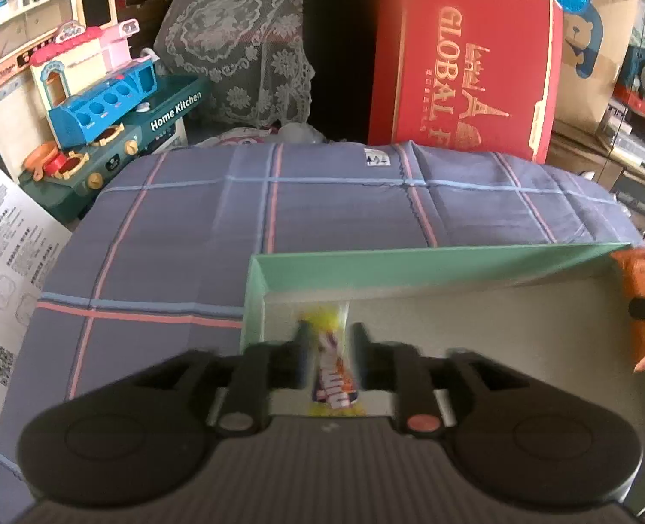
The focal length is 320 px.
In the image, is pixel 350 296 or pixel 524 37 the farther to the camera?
pixel 524 37

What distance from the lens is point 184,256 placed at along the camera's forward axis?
27.1 centimetres

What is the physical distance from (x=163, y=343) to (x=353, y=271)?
0.15 m

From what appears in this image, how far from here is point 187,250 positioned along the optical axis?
276 millimetres

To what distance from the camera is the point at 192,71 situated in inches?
28.85

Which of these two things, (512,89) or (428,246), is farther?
(512,89)

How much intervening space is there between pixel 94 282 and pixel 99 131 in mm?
429

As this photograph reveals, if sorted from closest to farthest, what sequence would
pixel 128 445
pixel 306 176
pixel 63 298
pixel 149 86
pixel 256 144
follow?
1. pixel 128 445
2. pixel 63 298
3. pixel 306 176
4. pixel 256 144
5. pixel 149 86

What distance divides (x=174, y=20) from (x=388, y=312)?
101.3cm

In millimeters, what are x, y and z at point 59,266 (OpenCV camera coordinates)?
(-283, 7, 257)

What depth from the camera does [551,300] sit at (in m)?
0.24

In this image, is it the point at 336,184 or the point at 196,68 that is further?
the point at 196,68

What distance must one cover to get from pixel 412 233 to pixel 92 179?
1.746ft

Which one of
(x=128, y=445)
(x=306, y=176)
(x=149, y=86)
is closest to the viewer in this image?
(x=128, y=445)

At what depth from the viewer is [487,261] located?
0.22m

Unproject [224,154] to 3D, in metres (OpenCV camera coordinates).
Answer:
(-0.124, -0.134, 0.371)

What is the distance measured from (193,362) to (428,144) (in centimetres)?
50.5

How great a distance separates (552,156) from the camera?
0.53m

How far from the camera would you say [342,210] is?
31.2 cm

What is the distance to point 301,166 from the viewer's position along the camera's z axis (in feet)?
1.16

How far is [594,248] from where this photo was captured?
0.22 metres

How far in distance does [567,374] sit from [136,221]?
43.9cm

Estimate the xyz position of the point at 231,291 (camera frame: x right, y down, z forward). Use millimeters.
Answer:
(-73, 24, 250)
